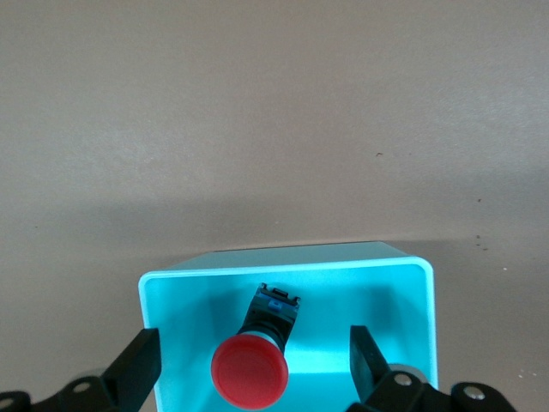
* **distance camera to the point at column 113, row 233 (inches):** 10
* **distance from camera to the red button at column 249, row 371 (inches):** 6
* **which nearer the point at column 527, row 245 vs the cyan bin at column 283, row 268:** cyan bin at column 283, row 268
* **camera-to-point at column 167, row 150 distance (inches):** 9
